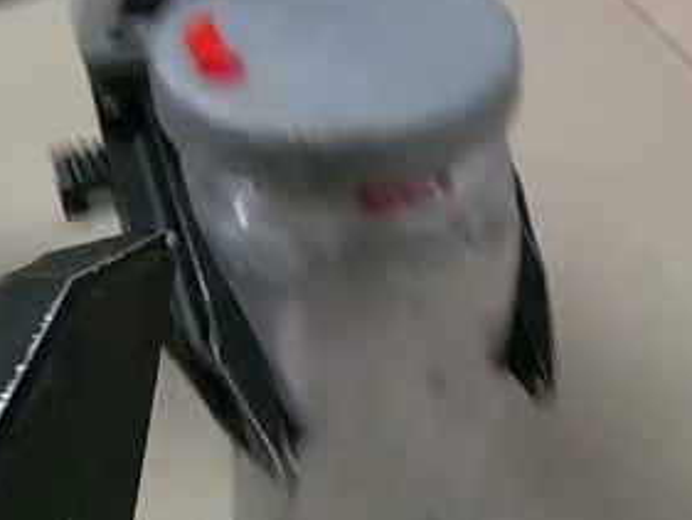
The range from the camera to the spot at column 427, row 476 is 5.9 inches.
The depth of the spot at column 126, row 516 is 3.6 inches.
A string stretched from the spot at column 663, row 126 to the spot at column 506, row 336 would measure 13.0 inches.
